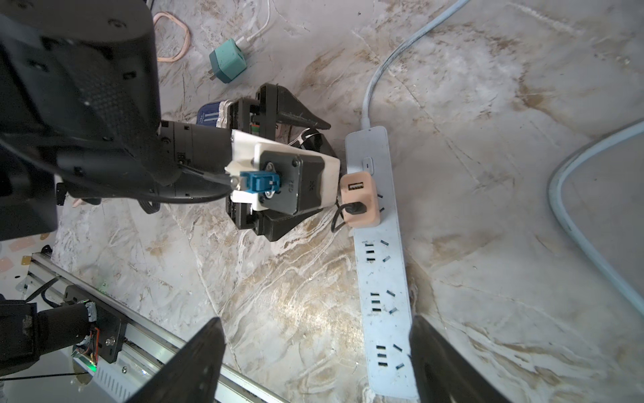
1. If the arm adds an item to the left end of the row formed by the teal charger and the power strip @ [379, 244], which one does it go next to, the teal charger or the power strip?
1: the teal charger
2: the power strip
1
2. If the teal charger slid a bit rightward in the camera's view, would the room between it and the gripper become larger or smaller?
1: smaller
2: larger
1
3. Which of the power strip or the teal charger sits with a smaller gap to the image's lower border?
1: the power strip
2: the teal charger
1
